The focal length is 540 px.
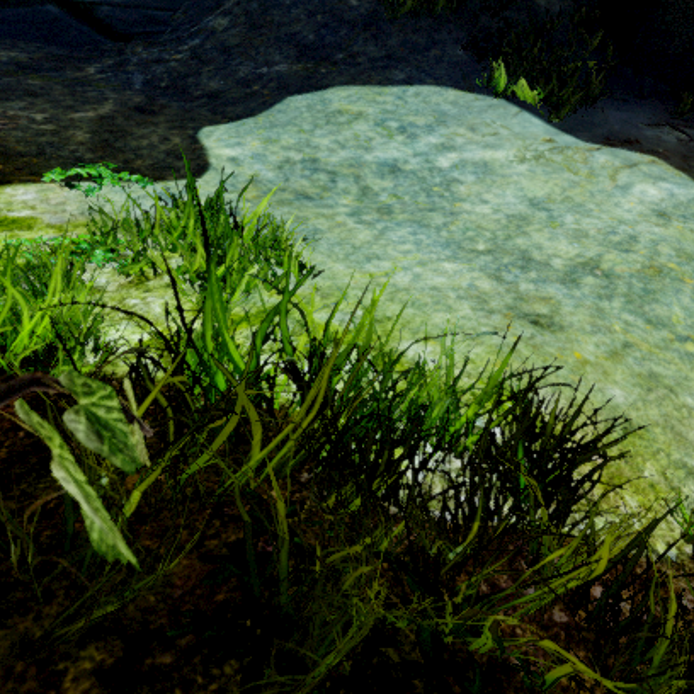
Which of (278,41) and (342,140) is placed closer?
(342,140)

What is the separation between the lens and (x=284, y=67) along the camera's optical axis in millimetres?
5924

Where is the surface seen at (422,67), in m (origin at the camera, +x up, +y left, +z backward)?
(2.97, -0.81, -5.76)

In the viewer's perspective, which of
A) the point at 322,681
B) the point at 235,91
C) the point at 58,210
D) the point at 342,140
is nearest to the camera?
the point at 322,681

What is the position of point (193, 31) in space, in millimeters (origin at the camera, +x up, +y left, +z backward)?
(3846, 1861, -6762)

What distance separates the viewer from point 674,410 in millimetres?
2183

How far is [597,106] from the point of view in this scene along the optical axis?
525 cm

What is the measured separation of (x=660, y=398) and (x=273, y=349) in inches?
64.4

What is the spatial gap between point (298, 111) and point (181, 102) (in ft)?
3.92

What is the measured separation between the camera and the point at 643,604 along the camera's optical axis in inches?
42.5

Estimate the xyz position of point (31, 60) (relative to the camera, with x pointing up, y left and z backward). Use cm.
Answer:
(314, 344, -616)

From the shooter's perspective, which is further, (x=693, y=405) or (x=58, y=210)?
(x=58, y=210)

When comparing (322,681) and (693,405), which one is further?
(693,405)

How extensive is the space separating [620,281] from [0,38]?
25.4ft

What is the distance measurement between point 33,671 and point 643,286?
10.3ft

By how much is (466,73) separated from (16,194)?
14.4 feet

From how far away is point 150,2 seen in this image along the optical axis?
815cm

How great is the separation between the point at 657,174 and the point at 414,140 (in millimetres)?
2025

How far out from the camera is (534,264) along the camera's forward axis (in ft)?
10.5

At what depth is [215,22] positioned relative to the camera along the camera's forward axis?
6.74 m

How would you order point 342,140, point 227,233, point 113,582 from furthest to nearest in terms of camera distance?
point 342,140, point 227,233, point 113,582

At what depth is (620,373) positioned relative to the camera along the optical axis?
234 centimetres

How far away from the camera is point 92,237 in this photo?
9.27 ft
